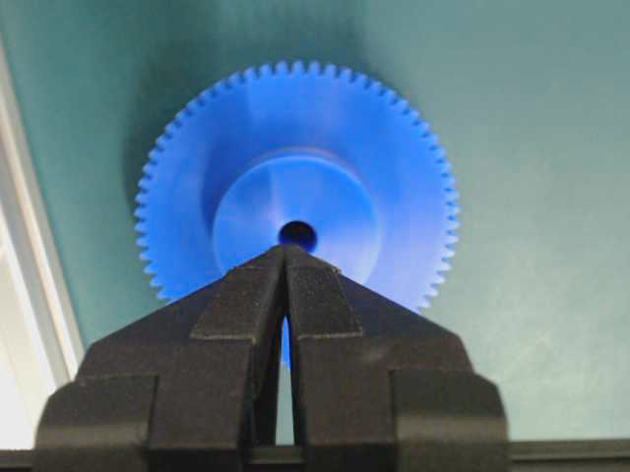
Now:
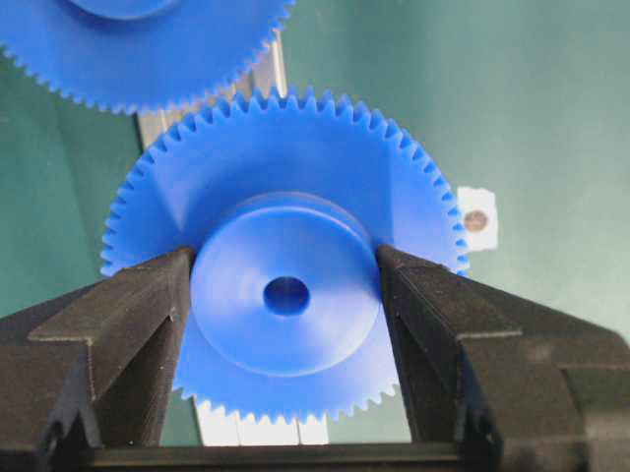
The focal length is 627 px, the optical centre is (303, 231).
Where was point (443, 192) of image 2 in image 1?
moved
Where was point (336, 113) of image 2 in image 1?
moved
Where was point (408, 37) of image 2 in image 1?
out of view
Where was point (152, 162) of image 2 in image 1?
moved
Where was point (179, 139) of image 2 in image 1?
moved
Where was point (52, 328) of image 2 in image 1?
on the gripper
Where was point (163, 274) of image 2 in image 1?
moved
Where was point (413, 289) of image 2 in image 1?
on the gripper
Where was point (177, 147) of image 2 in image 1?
moved
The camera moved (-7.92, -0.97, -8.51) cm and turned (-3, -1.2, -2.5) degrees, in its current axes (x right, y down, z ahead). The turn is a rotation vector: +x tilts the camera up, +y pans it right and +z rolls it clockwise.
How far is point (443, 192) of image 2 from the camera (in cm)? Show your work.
Same point in image 1: it moved, so can't triangulate
Estimated depth ≈ 16.3 cm
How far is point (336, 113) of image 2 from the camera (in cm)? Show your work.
Same point in image 1: it moved, so can't triangulate
Estimated depth ≈ 15.7 cm
